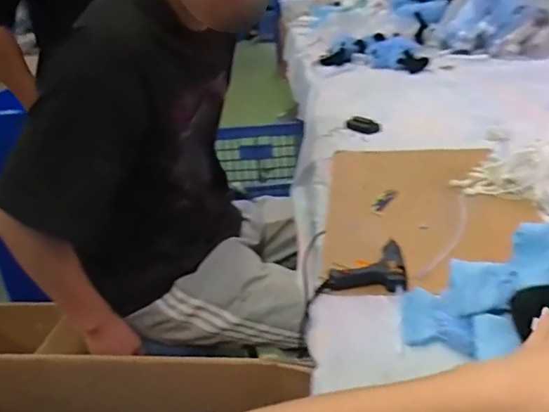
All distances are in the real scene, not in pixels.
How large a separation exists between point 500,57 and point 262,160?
105.8cm

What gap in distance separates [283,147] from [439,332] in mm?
1795

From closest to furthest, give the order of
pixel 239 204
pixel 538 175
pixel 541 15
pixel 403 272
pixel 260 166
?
pixel 403 272 < pixel 538 175 < pixel 239 204 < pixel 541 15 < pixel 260 166

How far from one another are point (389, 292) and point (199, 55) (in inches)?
17.76

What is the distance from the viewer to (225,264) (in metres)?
0.913

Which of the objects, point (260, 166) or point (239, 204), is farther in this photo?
point (260, 166)

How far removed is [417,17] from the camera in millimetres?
2222

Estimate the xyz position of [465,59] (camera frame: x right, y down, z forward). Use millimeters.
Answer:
(707, -541, 1900)

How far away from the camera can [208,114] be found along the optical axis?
904 mm

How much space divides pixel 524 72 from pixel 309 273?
1.272m

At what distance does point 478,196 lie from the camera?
0.915 meters

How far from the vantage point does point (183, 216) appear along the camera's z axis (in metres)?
1.007

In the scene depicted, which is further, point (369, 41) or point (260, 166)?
point (260, 166)

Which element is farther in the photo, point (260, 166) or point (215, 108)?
point (260, 166)

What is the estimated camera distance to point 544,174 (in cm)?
85.5

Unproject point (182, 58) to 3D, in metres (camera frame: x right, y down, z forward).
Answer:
(-0.139, -0.221, 0.773)

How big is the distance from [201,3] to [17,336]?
1102mm

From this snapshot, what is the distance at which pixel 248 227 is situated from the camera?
1.030m

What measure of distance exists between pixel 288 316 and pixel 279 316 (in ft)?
0.051

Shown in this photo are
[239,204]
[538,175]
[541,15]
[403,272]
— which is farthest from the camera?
[541,15]

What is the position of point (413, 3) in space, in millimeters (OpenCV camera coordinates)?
(622, -905, 2306)

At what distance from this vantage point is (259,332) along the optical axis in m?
0.884

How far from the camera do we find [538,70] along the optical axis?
5.452 ft
